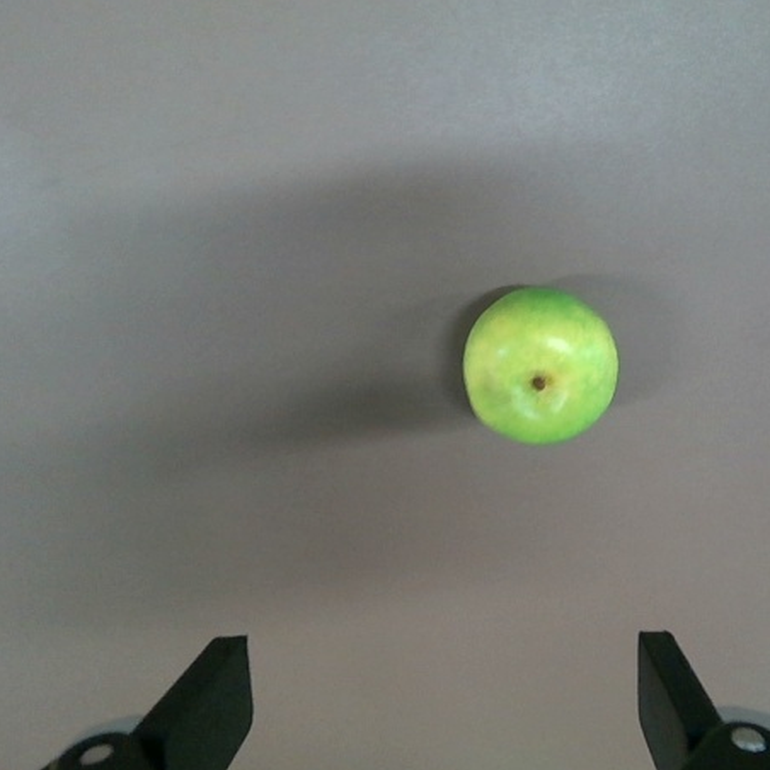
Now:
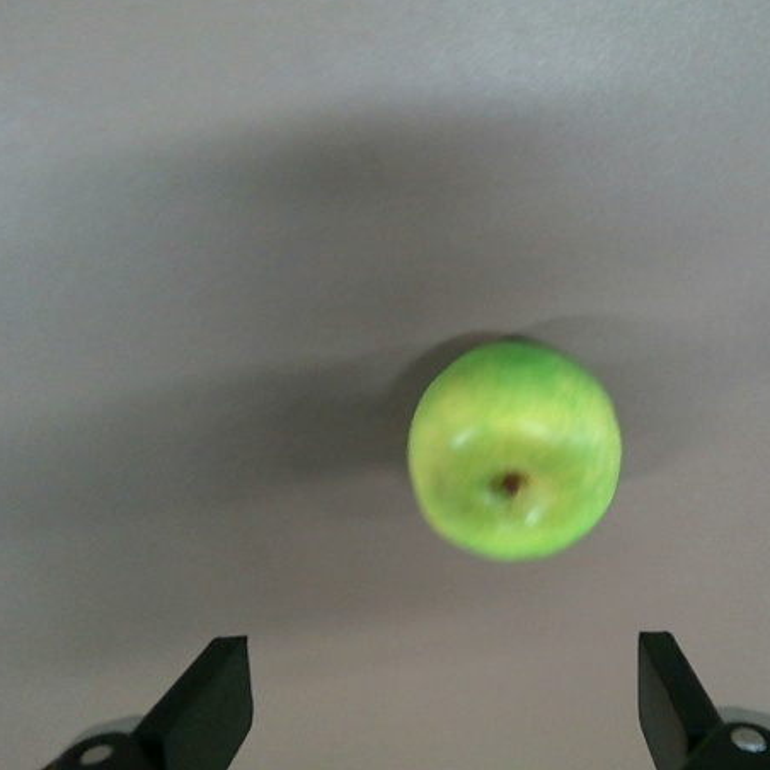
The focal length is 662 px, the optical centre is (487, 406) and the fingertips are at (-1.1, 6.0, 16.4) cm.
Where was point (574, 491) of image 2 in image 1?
[584, 387]
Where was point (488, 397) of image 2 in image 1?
[524, 318]
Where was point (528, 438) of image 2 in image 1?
[551, 348]
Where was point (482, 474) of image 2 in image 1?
[519, 373]
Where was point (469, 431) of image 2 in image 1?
[510, 343]
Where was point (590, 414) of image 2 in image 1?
[596, 333]
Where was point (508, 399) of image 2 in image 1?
[538, 319]
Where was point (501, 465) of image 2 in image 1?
[533, 367]
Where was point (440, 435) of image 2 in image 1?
[489, 346]
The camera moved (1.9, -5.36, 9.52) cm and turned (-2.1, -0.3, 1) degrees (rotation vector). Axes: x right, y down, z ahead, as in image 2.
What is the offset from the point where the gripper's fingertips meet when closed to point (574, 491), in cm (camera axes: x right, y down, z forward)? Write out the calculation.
Same point in image 1: (584, 387)
Lens distortion: small
With the camera's turn undone = (584, 387) rotated by (2.1, 0.3, -1) degrees = (587, 361)
Parallax in y = 361 − 491 = -130 px
Pixels from centre = 361 − 406 = -45 px
Depth = (focal length × move down − pixels from centre × move ahead) ÷ parallax = (662 × (-5.36) − (-45) × 9.52) ÷ (-130) = (-3548.32 − (-428.4)) ÷ (-130) = -3119.92 ÷ (-130) = 24.0 cm
Right of the camera = (x − centre x) × depth ÷ focal length = (574 − 487) × 24.0 ÷ 662 = 3.2 cm
Down from the camera = (y − centre y) × depth ÷ focal length = (491 − 406) × 24.0 ÷ 662 = 3.1 cm
From the fingertips = (right, down, depth) − fingertips = (3.2, 3.1, 24.0) − (-1.1, 6.0, 16.4) = (4.3, -2.9, 7.6) cm
Would closing now pinch that exact spot? no
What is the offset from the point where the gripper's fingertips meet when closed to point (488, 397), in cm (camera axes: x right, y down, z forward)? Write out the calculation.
Same point in image 1: (524, 318)
Lens distortion: small
With the camera's turn undone = (524, 318) rotated by (2.1, 0.3, -1) degrees = (526, 292)
Parallax in y = 292 − 397 = -105 px
Pixels from centre = 292 − 406 = -114 px
Depth = (focal length × move down − pixels from centre × move ahead) ÷ parallax = (662 × (-5.36) − (-114) × 9.52) ÷ (-105) = (-3548.32 − (-1085.28)) ÷ (-105) = -2463.04 ÷ (-105) = 23.5 cm
Right of the camera = (x − centre x) × depth ÷ focal length = (488 − 487) × 23.5 ÷ 662 = 0.0 cm
Down from the camera = (y − centre y) × depth ÷ focal length = (397 − 406) × 23.5 ÷ 662 = -0.3 cm
From the fingertips = (right, down, depth) − fingertips = (0.0, -0.3, 23.5) − (-1.1, 6.0, 16.4) = (1.1, -6.3, 7.1) cm
Would closing now pinch that exact spot? no
